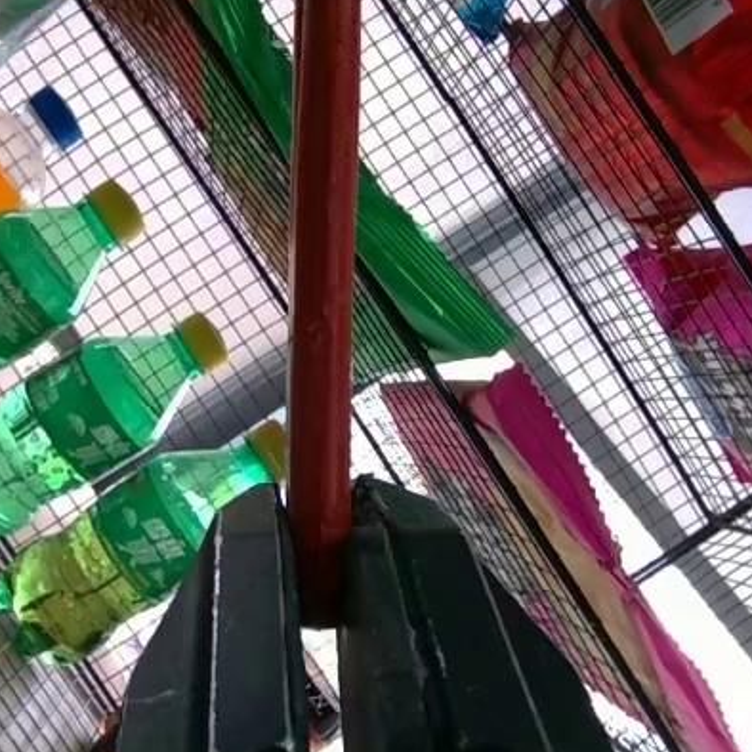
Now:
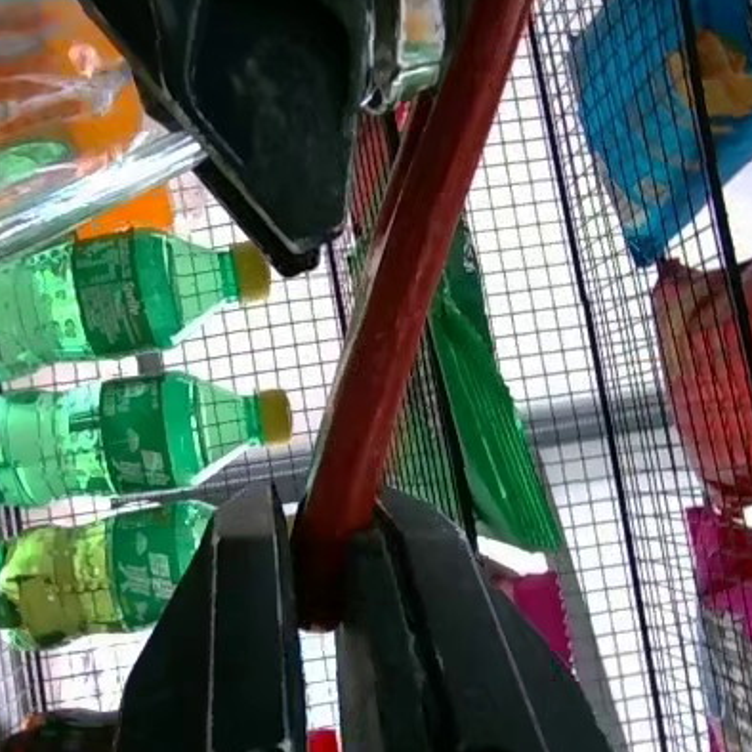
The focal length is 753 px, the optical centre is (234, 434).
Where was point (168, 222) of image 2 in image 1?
[16, 200]
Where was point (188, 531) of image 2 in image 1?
[170, 486]
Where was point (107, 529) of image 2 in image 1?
[93, 518]
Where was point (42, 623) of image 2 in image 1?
[75, 631]
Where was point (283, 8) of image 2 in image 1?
moved
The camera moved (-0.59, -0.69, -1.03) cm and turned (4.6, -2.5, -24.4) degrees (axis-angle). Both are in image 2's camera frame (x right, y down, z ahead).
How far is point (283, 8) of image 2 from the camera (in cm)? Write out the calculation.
Same point in image 1: it moved, so can't triangulate
Depth: about 6.4 cm
